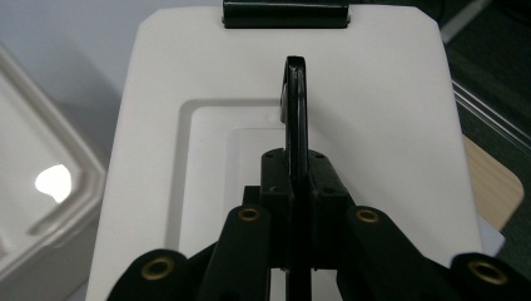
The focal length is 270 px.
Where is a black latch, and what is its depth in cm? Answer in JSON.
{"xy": [287, 13], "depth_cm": 16.2}
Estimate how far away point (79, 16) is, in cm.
39.9
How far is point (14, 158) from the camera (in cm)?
31.2
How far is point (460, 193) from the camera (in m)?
0.12
